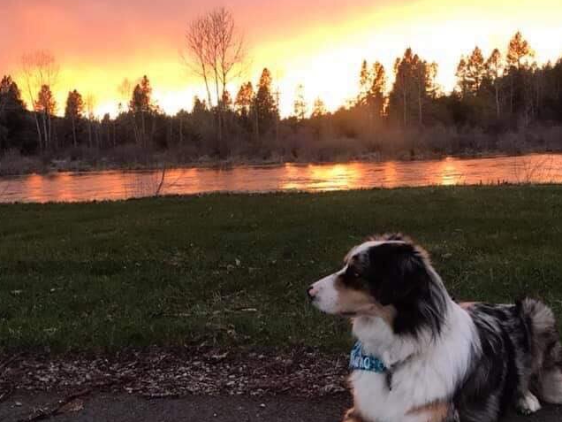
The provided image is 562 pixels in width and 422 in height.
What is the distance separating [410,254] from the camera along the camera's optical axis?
4.05 metres

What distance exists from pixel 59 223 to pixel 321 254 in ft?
31.1

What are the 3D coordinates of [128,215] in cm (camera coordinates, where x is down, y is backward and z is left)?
(14, -1843, 480)

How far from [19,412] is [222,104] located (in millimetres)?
66436

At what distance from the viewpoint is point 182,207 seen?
1972 cm

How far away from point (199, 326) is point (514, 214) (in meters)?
9.70

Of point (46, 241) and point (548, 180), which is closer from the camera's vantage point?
point (46, 241)

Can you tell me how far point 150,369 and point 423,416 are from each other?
9.43 feet

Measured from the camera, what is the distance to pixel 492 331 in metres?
4.64

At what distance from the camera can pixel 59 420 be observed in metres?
4.62

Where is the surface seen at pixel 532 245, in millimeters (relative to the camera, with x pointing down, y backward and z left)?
(622, -10781, -4525)

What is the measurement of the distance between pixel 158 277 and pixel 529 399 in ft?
21.2

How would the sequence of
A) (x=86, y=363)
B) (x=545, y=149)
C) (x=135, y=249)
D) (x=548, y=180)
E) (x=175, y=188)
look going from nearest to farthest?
(x=86, y=363) → (x=135, y=249) → (x=548, y=180) → (x=175, y=188) → (x=545, y=149)

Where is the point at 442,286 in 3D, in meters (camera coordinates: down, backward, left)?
(0.54, -4.25, -1.15)

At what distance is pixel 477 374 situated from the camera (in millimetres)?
4276

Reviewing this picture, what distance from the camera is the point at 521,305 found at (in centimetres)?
504

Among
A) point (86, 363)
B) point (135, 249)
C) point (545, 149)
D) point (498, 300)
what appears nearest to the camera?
point (86, 363)

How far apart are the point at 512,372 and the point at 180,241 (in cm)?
910

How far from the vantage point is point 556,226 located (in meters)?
12.3

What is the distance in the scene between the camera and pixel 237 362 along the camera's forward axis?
5.80 m

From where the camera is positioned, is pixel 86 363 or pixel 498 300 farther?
pixel 498 300

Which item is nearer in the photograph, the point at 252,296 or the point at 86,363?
the point at 86,363

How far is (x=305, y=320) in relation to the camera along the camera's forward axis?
6.95 metres
